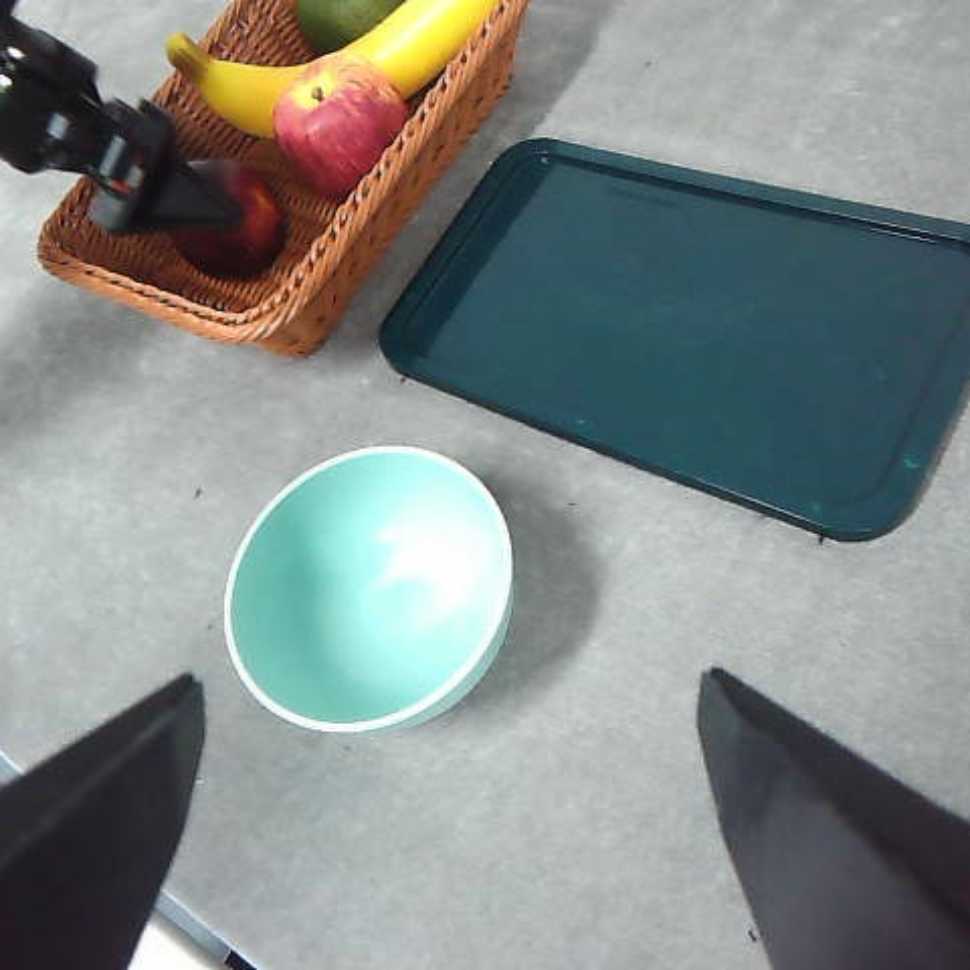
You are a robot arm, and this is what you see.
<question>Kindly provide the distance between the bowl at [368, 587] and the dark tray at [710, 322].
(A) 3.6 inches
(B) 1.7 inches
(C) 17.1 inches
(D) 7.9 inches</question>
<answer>(D)</answer>
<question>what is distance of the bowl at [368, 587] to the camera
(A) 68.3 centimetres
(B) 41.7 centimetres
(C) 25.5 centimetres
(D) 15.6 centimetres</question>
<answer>(B)</answer>
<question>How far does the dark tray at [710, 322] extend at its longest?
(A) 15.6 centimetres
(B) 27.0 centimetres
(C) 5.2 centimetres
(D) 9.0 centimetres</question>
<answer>(B)</answer>
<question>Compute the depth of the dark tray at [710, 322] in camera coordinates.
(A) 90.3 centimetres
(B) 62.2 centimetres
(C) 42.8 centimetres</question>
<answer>(C)</answer>
